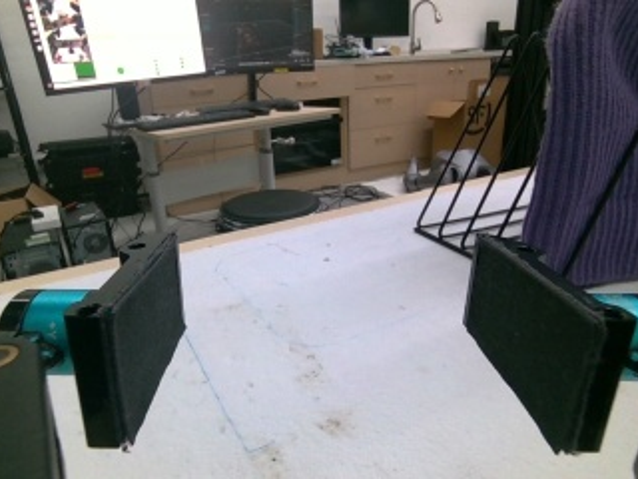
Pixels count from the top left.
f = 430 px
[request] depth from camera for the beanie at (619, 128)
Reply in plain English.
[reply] The depth is 29 centimetres.
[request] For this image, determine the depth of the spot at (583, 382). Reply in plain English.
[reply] 7 centimetres or so.
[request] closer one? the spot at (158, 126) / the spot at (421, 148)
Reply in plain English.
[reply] The spot at (158, 126), I think.
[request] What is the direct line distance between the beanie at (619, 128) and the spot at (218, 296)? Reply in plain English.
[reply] About 30 centimetres, straight-line.
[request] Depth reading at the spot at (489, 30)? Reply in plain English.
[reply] Estimated at 367 centimetres.
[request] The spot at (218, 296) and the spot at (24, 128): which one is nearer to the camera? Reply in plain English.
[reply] Closer: the spot at (218, 296)
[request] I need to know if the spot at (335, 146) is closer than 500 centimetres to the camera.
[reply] yes
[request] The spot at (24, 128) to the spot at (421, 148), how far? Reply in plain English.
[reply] It comes to 274 centimetres.
